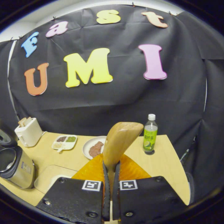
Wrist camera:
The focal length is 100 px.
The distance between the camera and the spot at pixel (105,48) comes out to 575 millimetres.
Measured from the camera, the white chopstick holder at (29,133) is 496 millimetres away.
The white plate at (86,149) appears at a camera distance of 511 millimetres.
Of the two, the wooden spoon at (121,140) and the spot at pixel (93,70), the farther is the spot at pixel (93,70).
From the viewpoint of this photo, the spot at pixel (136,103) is 669 millimetres away.
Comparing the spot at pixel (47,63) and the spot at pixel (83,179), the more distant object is the spot at pixel (47,63).
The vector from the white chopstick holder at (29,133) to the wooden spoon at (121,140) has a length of 717 millimetres.
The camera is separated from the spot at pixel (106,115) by 719 millimetres.
